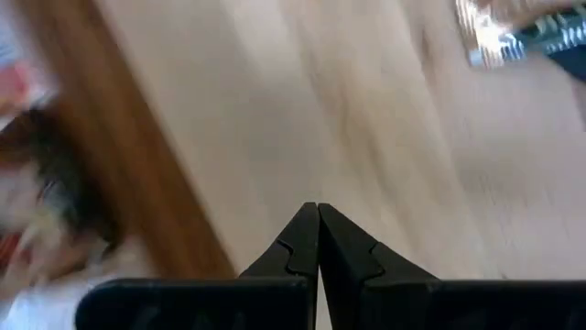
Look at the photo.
Give me the depth of pixel x=264, y=241.
6.1 in

Guess how far pixel x=555, y=166 is from the lens.
4.2 in

Tell me how far into the scene pixel x=54, y=100 sits, measured from the camera.
5.2 in

How far apart are pixel x=264, y=241 and pixel x=471, y=174 in real space, point to point?
4.0 in

